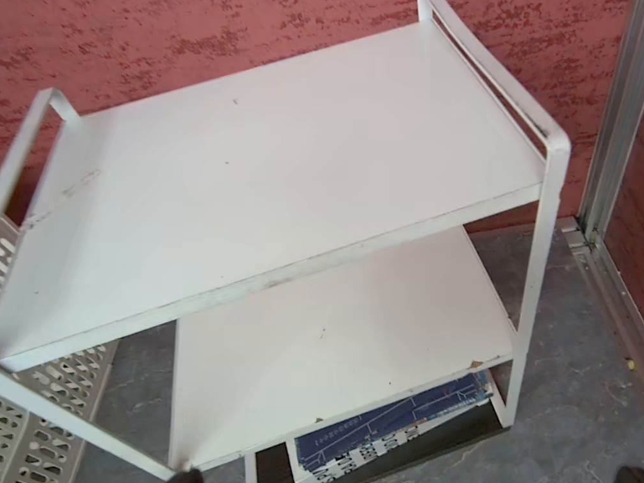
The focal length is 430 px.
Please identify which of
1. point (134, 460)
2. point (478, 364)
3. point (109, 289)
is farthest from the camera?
point (478, 364)

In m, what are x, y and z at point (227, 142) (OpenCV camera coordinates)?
(-0.058, -0.060, 0.300)

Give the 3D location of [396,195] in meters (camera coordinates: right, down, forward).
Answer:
(0.041, -0.023, 0.229)

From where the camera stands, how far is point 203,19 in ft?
1.507

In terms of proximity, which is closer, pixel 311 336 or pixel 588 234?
pixel 311 336

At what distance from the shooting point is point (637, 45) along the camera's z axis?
42.0 centimetres

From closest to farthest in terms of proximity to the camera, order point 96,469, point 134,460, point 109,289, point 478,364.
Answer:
point 109,289 → point 134,460 → point 478,364 → point 96,469

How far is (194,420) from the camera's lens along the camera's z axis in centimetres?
37.5

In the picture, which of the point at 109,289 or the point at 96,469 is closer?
the point at 109,289

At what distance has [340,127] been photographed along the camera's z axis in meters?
0.280

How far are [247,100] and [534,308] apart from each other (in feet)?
0.806

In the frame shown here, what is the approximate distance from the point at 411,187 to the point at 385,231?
0.032 m

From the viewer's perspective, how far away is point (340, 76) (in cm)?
31.9

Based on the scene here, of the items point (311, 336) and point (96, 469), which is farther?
point (96, 469)

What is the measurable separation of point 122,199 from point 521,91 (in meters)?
0.239

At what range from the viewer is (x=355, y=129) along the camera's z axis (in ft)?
0.903

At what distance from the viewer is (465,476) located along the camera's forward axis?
43.9 cm

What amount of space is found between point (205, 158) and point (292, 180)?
0.068 meters

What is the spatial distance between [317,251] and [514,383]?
253mm

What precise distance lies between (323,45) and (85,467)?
1.765ft

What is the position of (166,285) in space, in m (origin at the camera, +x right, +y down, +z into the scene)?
(-0.073, 0.020, 0.231)

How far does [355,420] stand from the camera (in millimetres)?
431

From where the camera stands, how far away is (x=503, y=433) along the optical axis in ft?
1.483
